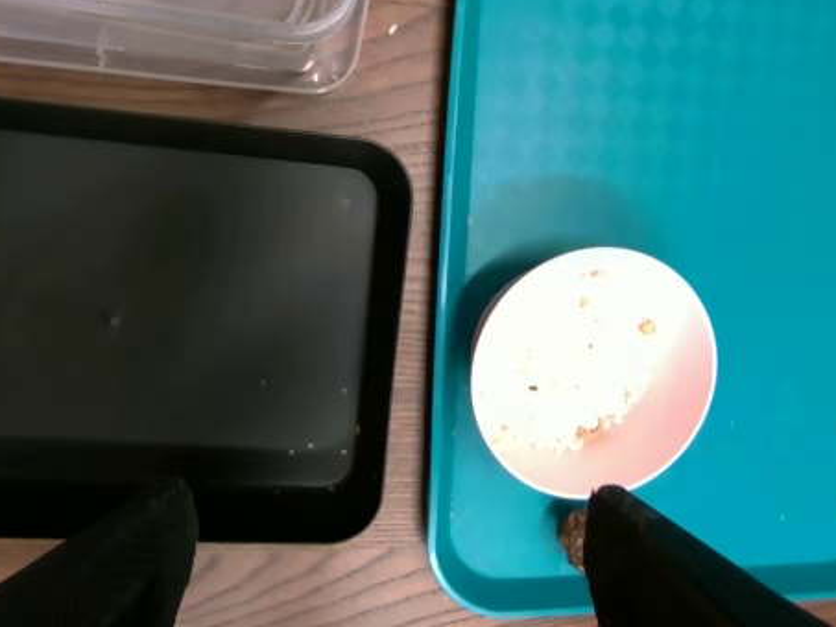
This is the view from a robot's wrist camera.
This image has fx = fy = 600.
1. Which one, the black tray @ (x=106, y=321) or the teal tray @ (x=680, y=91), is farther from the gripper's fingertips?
teal tray
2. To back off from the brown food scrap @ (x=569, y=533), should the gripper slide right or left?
left
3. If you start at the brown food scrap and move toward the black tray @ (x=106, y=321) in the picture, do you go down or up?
up
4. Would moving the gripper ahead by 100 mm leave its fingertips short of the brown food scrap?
yes
